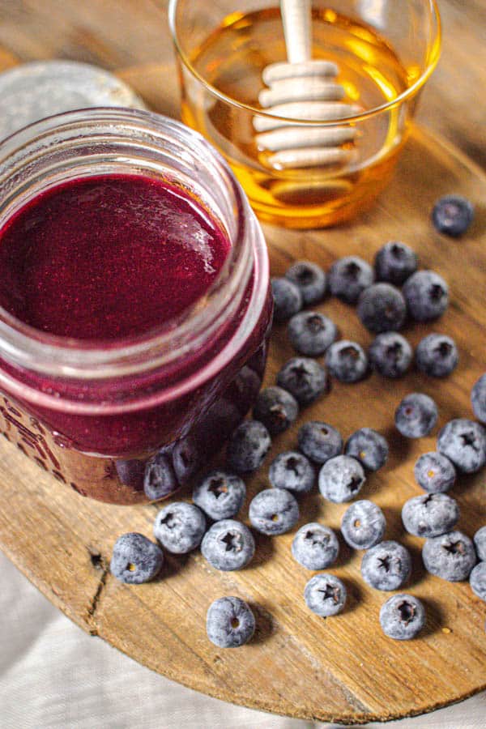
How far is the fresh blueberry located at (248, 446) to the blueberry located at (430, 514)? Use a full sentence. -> The real-world distance between the fresh blueberry located at (248, 446) and the blueberry located at (430, 514) is approximately 5.2 centimetres.
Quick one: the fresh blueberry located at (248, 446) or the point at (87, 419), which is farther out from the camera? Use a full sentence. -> Of the point at (87, 419) and the fresh blueberry located at (248, 446), the more distant from the viewpoint is the fresh blueberry located at (248, 446).
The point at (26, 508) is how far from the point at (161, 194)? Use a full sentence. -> A straight line from the point at (161, 194) to the point at (26, 508) would be 9.6 centimetres long.
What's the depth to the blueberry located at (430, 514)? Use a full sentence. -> Measured from the camera, the blueberry located at (430, 514) is 34.0 centimetres away.
